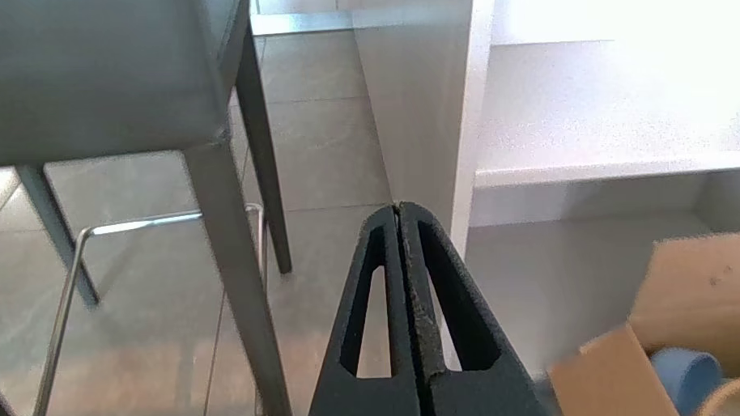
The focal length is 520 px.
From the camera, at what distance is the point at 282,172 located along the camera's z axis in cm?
134.0

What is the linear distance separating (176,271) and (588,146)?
2.751ft

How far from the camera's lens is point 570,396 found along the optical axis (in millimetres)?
634

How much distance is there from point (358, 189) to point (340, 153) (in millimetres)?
175

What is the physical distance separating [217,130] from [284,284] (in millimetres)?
638

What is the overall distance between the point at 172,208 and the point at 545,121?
94.8cm

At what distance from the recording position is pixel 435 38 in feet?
1.756

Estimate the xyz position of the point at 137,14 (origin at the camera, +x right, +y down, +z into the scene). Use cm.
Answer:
(-16.0, -13.2, 35.6)

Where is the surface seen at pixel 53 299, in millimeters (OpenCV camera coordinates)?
(-631, 183, 1000)

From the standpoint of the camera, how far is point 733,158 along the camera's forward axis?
512 mm

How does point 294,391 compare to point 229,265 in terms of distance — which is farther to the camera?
point 294,391

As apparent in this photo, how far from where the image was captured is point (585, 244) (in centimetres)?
90.9

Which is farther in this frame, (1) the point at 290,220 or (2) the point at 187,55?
(1) the point at 290,220

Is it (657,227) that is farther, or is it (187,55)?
(657,227)

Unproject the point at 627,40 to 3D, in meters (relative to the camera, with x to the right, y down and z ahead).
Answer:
(0.355, -0.231, 0.735)

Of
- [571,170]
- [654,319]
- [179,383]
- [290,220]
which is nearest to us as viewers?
[571,170]

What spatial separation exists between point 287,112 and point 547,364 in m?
1.141

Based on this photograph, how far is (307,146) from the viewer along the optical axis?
1.439 meters

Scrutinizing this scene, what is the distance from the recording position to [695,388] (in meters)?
0.620

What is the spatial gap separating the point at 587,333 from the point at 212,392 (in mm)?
587

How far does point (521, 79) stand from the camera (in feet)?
2.116

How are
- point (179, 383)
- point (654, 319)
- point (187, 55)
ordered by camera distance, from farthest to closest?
point (179, 383) > point (654, 319) > point (187, 55)

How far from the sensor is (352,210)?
120.7cm
